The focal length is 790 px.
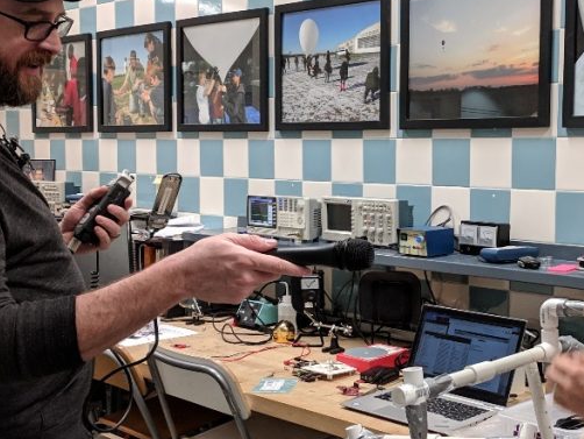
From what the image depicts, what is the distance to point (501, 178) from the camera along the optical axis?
2615mm

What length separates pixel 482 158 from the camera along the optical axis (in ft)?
8.76

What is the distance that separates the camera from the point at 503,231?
2490mm

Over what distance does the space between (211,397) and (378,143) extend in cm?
122

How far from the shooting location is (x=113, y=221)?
1714 millimetres

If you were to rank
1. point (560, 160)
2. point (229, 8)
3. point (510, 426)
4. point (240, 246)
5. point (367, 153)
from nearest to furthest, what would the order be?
point (240, 246)
point (510, 426)
point (560, 160)
point (367, 153)
point (229, 8)

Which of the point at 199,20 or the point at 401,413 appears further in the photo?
the point at 199,20

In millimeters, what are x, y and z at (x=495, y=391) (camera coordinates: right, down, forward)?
(562, 478, 2121)

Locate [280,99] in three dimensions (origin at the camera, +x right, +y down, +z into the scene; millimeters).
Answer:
(-39, -503, 3361)

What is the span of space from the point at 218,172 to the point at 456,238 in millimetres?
1458

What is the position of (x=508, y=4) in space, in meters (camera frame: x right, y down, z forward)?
(0.71, -0.71, 2.54)

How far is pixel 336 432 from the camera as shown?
6.75 feet

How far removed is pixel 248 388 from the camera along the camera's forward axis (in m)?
2.33

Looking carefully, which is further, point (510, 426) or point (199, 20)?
point (199, 20)

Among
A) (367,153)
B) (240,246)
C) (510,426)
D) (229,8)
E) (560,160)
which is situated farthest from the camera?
(229,8)

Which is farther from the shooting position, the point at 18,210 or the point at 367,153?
the point at 367,153

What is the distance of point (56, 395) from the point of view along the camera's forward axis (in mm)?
1338

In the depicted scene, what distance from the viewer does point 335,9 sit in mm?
3090

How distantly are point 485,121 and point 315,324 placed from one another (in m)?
1.02

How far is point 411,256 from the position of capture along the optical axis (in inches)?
101

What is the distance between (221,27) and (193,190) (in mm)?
787

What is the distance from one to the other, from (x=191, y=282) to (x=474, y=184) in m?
1.71

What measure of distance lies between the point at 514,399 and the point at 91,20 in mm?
3264
